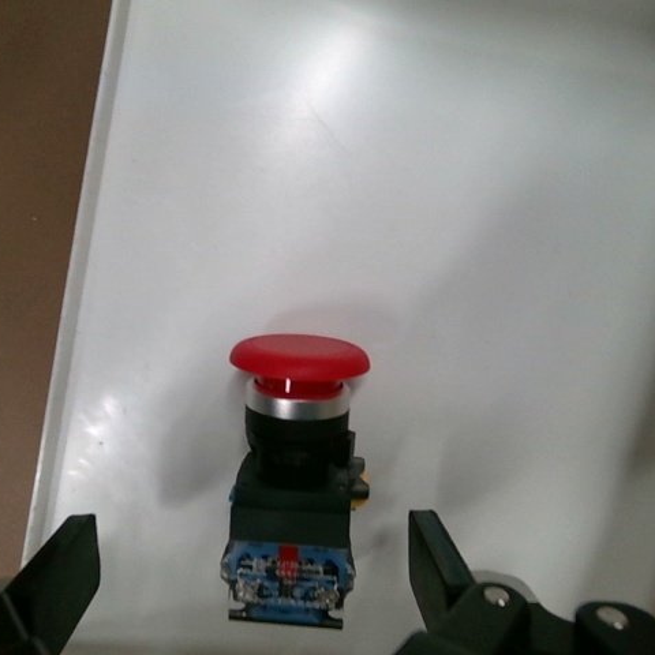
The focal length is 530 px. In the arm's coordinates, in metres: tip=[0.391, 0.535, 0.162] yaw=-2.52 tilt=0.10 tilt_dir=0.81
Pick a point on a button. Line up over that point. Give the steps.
Button: pixel (296, 450)
Spot straight below the gripper: (261, 497)
Error right in the picture ≈ 0.012 m
Error up in the picture ≈ 0.013 m
Picture right, in the arm's axes = (cos(yaw), sin(yaw)) = (cos(-2.52), sin(-2.52)) = (-0.813, -0.582)
Picture up, in the arm's axes = (-sin(yaw), cos(yaw)) = (0.582, -0.813)
Move = error right * picture right + error up * picture up = 0.012 * (-0.813, -0.582) + 0.013 * (0.582, -0.813) = (-0.002, -0.018) m
New position = tip + move = (0.391, 0.535) + (-0.002, -0.018) = (0.389, 0.517) m
Distance to move = sqrt((-0.002)^2 + (-0.018)^2) = 0.018 m
Lined up before moving (within 0.02 m)? 0.018 < 0.02, so yes
